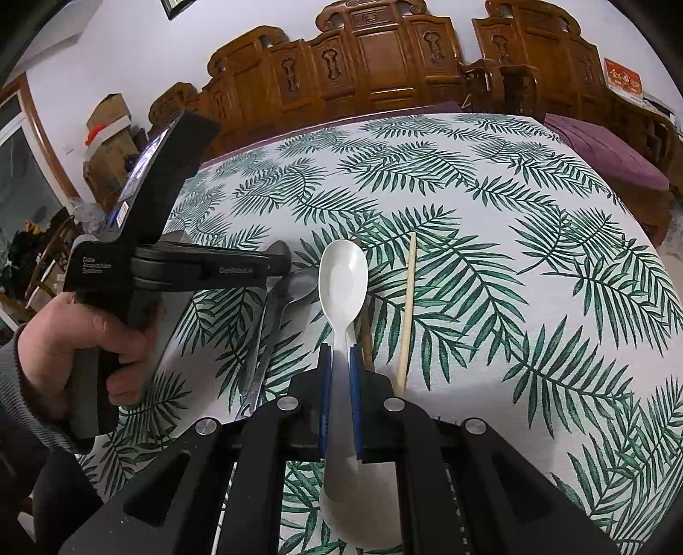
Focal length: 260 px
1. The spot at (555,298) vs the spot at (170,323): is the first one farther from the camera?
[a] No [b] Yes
[a] No
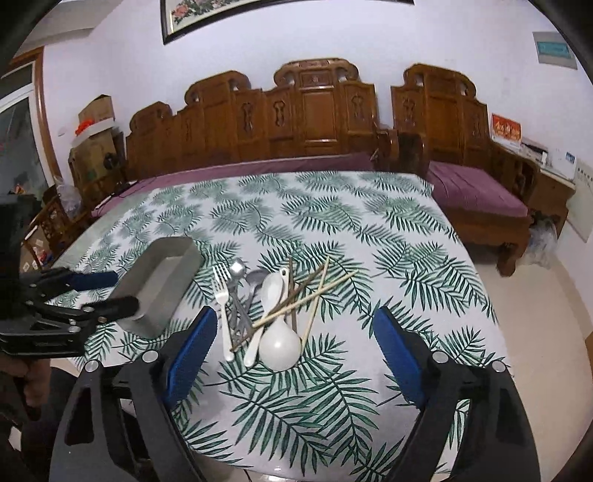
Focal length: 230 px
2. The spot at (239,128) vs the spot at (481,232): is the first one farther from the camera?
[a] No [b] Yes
[b] Yes
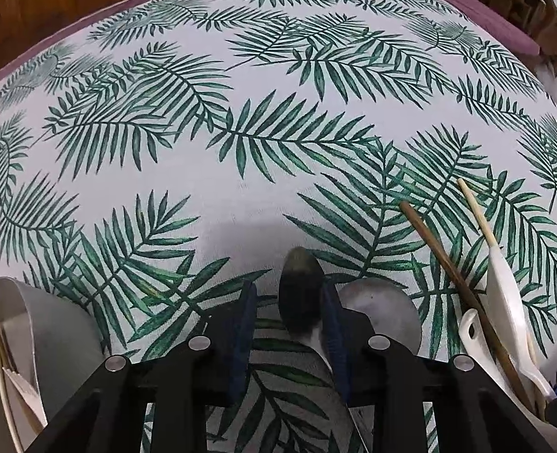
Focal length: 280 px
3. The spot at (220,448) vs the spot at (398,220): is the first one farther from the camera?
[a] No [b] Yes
[a] No
